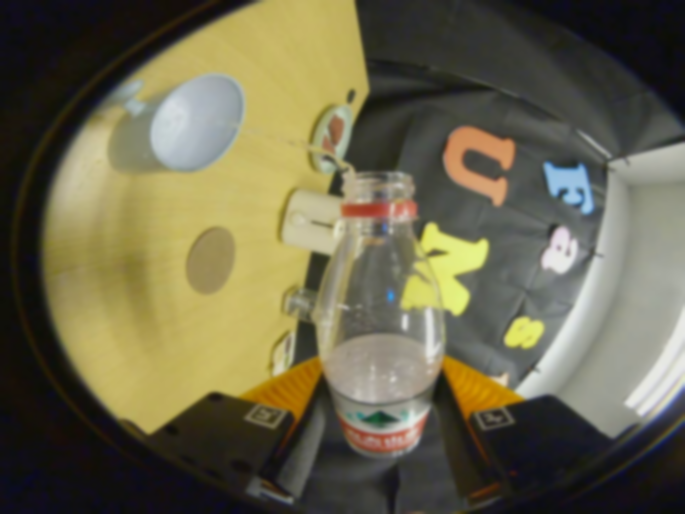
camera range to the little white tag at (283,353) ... 25 inches.
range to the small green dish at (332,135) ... 19 inches.
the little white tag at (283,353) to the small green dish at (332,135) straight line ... 27 inches.
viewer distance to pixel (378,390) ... 3 inches.
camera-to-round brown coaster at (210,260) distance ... 12 inches.
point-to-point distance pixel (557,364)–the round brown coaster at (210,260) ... 81 inches.
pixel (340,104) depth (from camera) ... 19 inches.
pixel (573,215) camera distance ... 28 inches.
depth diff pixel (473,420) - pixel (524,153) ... -24 inches.
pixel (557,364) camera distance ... 38 inches.
